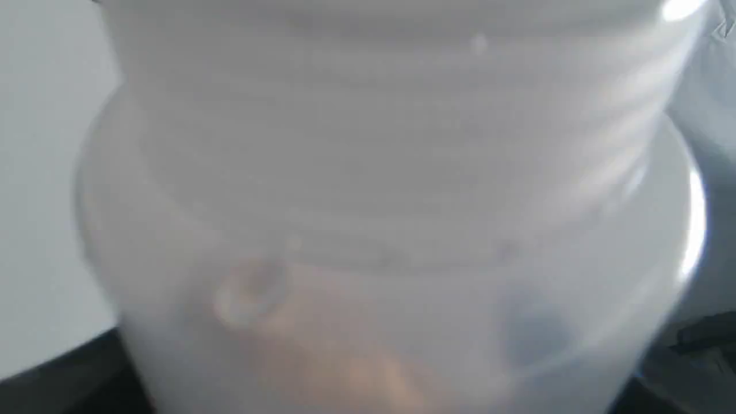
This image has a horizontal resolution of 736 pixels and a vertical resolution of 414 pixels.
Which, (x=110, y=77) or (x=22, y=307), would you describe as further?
(x=110, y=77)

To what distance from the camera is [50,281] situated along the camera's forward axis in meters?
0.278

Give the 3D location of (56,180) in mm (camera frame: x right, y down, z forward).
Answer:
(-181, -8, 301)

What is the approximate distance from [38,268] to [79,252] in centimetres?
2.4

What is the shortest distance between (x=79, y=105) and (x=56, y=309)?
0.132m

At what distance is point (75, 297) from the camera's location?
285mm

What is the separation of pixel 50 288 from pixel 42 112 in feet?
0.353

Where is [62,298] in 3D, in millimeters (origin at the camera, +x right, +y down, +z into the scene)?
(-165, 56, 279)

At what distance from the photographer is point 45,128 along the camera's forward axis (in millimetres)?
308

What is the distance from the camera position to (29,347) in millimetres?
258

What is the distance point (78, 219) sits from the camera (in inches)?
11.91

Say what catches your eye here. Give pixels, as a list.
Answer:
- translucent bottle (391, 190)

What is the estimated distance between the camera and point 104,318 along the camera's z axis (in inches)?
11.53

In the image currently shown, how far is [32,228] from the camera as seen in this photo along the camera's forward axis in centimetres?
28.1

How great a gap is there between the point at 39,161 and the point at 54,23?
0.340 feet

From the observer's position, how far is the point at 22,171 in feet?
0.943
